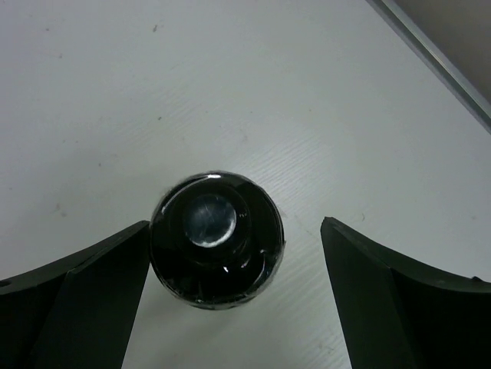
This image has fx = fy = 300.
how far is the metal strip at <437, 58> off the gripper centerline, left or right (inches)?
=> I'd say 7.4 in right.
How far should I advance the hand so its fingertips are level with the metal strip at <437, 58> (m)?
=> Looks like 0.195 m.
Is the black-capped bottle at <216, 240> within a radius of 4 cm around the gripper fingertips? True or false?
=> False.
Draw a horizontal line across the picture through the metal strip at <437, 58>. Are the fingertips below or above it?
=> The fingertips appear below the metal strip at <437, 58> in the picture.
